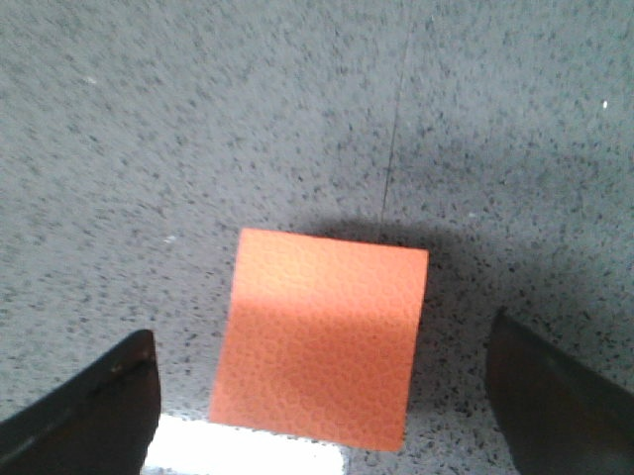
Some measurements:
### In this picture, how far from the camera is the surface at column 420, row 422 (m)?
about 0.20 m

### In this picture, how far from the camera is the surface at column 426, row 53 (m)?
about 0.23 m

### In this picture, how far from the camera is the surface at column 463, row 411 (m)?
about 0.20 m

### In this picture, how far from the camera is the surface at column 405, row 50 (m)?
about 0.23 m

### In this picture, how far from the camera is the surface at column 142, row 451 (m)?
about 0.10 m

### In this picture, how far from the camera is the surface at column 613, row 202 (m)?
about 0.21 m

